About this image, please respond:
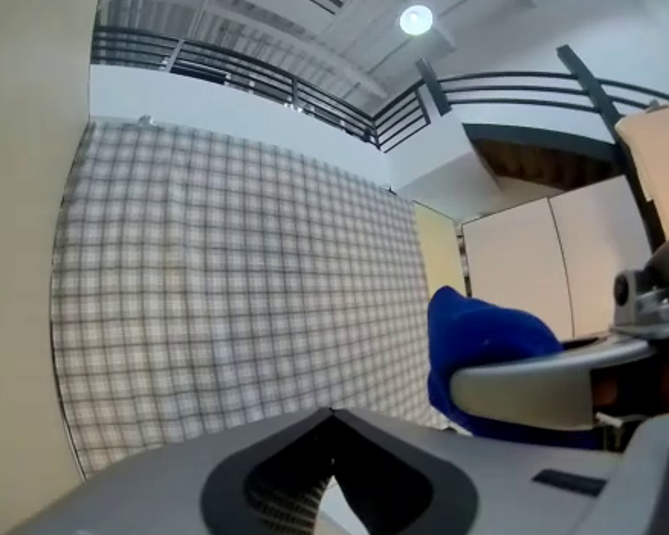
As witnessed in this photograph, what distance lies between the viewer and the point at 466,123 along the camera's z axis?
1909mm

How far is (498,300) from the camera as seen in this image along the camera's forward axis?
1.607 metres

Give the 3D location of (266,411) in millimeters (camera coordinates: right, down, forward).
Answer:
(-234, 498, 678)

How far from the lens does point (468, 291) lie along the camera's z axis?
1807 millimetres

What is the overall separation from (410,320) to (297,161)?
3.329 feet

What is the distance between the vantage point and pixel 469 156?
1.822m

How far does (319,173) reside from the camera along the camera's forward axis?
109.1cm

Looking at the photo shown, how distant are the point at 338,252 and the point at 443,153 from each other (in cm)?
165.6

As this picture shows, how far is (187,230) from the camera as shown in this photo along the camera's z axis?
2.239 ft

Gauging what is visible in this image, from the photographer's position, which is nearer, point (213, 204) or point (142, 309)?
point (142, 309)

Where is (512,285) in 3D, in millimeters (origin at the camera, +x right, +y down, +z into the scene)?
(1372, 95, 1549)

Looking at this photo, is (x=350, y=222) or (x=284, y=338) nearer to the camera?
(x=284, y=338)

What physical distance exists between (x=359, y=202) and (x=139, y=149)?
39.34 inches

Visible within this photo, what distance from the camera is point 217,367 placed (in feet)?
2.066

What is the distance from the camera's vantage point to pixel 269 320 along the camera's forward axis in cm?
77.3

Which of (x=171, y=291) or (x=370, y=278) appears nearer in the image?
(x=171, y=291)

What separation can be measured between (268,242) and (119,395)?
2.321 ft

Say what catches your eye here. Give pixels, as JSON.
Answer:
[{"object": "blue cloth", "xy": [492, 356]}]
